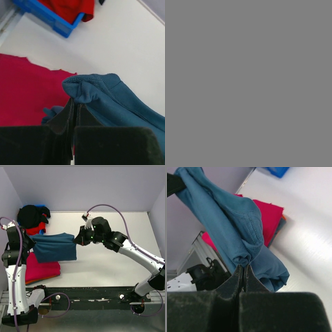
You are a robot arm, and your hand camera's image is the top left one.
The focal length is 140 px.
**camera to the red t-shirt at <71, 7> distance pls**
The red t-shirt at <71, 7> sits about 39.6 centimetres away.

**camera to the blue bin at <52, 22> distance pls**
The blue bin at <52, 22> sits about 39.8 centimetres away.

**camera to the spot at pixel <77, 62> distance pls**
The spot at pixel <77, 62> sits about 45.8 centimetres away.

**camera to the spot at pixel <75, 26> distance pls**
The spot at pixel <75, 26> sits about 37.6 centimetres away.

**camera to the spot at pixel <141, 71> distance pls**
The spot at pixel <141, 71> sits about 54.3 centimetres away.

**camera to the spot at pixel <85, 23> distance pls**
The spot at pixel <85, 23> sits about 47.9 centimetres away.

